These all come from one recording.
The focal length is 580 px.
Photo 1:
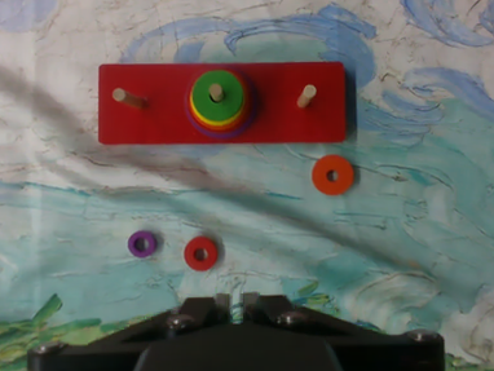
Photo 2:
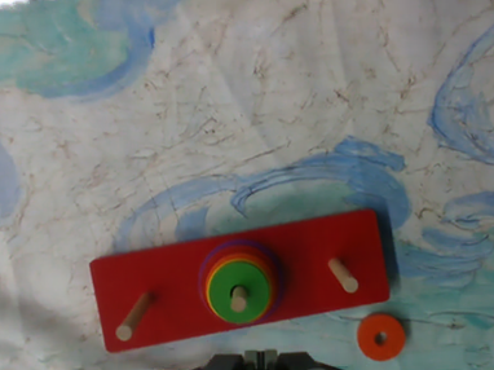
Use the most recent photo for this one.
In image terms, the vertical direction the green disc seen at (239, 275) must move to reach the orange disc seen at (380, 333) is down.
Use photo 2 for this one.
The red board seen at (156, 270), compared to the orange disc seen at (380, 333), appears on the left side in the image.
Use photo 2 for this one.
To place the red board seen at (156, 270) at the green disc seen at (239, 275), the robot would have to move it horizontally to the right in the image.
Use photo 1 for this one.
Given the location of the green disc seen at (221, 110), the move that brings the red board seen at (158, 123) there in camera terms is 4.7 cm to the right, 0.7 cm up and 3.5 cm back.
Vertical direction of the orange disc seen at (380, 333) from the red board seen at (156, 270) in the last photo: down
